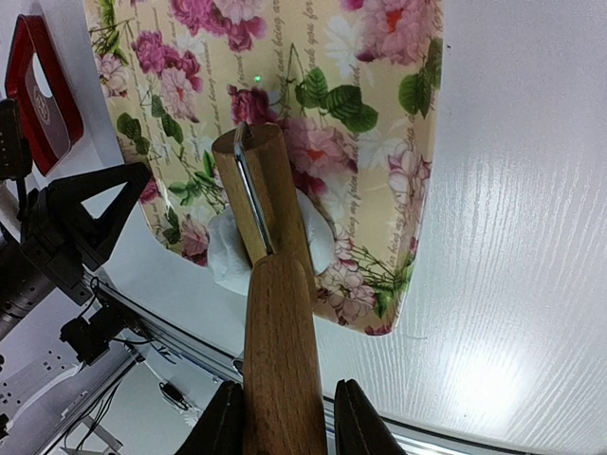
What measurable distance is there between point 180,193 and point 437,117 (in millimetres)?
178

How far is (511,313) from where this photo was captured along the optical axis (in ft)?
0.447

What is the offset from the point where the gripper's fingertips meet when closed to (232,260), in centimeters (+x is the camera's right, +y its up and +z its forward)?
(-3.1, 3.7, 5.3)

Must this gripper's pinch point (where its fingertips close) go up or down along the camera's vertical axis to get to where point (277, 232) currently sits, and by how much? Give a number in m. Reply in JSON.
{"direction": "up", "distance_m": 0.049}

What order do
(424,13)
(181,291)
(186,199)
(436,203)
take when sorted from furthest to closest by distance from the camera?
1. (181,291)
2. (186,199)
3. (436,203)
4. (424,13)

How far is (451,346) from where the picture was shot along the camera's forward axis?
173mm

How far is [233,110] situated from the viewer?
0.152 metres

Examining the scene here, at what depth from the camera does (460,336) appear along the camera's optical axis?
0.539 ft

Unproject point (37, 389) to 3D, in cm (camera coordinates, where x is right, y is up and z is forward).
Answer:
(-41.1, -25.6, 36.1)

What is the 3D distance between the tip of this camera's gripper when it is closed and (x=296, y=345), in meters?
0.016

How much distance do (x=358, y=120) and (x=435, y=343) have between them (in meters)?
0.139

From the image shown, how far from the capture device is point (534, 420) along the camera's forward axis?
170mm

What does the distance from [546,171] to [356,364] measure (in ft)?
0.658

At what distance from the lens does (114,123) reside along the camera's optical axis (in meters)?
0.210

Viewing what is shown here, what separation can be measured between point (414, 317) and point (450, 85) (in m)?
0.127

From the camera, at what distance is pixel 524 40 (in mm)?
74

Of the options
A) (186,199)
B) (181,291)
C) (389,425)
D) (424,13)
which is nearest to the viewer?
(424,13)

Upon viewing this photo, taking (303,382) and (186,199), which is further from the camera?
(186,199)

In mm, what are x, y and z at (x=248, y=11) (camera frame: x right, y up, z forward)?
(-20, 90, 115)

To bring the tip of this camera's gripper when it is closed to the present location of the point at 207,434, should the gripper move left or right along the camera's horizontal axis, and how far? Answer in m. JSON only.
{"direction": "left", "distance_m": 0.022}

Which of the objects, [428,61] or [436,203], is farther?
[436,203]

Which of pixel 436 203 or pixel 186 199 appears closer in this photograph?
pixel 436 203

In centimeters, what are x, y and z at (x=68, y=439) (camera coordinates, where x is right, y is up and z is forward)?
(-61.5, -57.0, 60.4)

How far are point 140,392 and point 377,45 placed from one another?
3.612 ft

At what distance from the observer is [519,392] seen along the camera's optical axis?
0.164m

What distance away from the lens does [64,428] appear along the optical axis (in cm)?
59.6

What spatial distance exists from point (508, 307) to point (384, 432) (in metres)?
0.113
